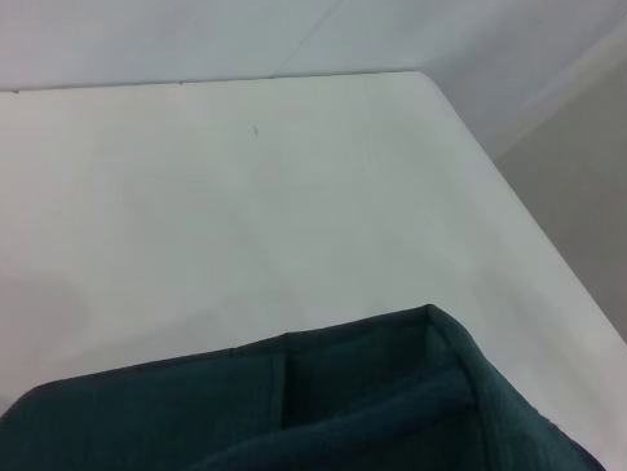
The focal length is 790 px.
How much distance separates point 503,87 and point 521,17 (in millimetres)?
253

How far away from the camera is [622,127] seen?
141.6 centimetres

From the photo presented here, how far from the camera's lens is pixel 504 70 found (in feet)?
3.37

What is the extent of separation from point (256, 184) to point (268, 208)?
0.81 inches

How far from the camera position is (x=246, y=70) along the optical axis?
0.60m

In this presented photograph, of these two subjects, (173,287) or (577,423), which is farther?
(577,423)

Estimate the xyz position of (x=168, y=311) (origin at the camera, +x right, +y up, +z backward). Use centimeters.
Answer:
(-8.1, -4.3, -44.3)

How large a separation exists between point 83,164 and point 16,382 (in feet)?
0.48

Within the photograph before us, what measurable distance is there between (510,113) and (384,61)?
573 millimetres

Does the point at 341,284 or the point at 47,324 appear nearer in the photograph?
the point at 47,324

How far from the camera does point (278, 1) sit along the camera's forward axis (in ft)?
1.73

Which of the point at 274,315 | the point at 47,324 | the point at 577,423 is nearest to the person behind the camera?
the point at 47,324

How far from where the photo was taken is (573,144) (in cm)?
145.9

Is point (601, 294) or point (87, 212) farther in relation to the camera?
point (601, 294)

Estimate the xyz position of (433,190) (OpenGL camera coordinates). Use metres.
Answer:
(0.111, 0.041, -0.728)

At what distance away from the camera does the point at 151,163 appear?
0.50m

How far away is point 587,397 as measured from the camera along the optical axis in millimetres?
703

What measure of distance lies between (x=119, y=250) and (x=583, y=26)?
80.4 centimetres

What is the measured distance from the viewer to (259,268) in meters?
0.51

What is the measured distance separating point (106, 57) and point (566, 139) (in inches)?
45.36

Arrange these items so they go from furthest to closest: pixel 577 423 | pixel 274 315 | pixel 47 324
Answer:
pixel 577 423, pixel 274 315, pixel 47 324

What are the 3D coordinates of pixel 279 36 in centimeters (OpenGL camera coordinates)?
(-2.5, 14.7, -57.9)

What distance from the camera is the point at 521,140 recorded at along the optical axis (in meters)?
1.50
